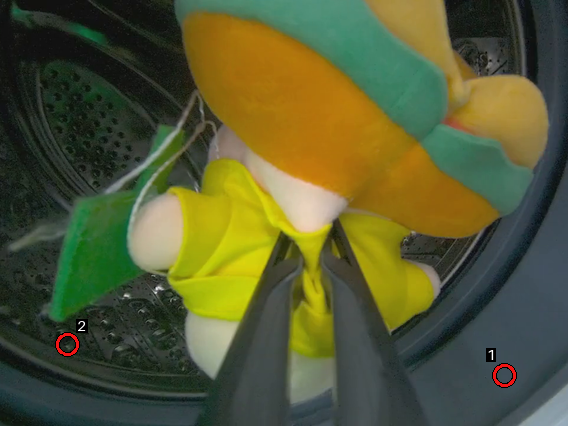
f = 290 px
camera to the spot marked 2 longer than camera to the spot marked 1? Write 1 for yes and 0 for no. 1
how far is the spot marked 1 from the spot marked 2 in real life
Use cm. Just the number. 26.3
